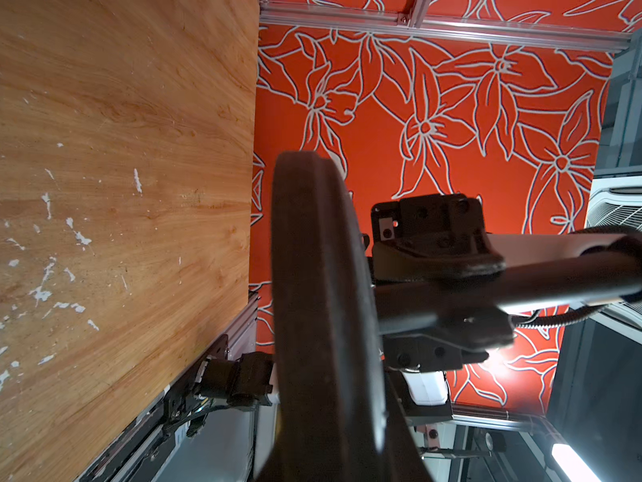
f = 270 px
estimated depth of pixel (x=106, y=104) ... 0.300 m
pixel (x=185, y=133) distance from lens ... 0.432 m
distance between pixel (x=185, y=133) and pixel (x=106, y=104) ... 0.135 m
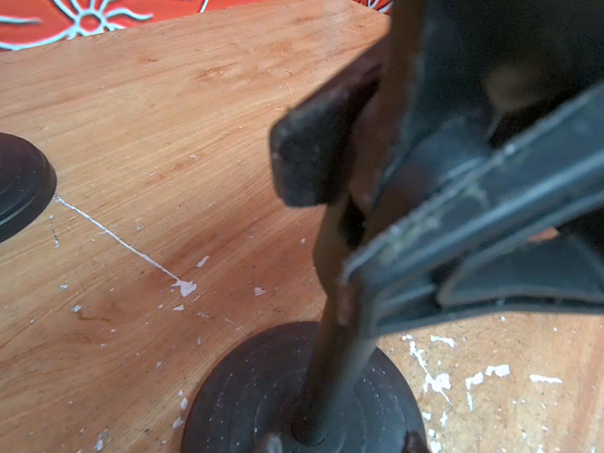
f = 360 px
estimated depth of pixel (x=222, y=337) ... 0.211 m
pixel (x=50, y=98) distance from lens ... 0.370 m
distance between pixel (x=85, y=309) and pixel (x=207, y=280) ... 0.067 m
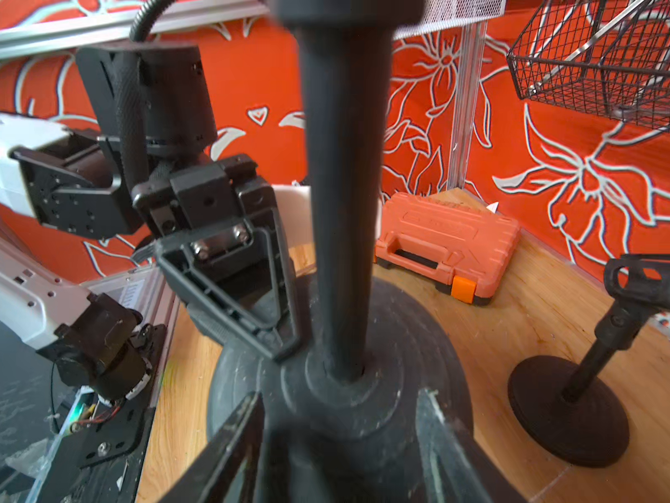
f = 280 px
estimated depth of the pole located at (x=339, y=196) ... 0.055 m
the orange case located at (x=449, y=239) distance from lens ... 0.509 m
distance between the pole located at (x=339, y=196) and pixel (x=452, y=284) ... 0.453 m
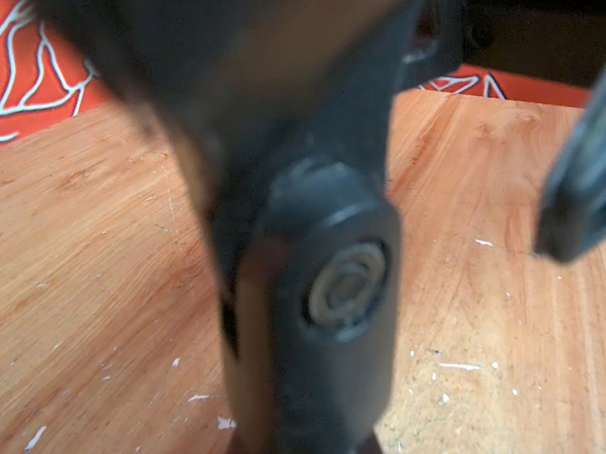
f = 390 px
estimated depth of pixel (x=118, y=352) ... 0.232 m
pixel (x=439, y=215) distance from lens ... 0.316 m
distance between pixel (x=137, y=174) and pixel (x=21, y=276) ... 0.140 m
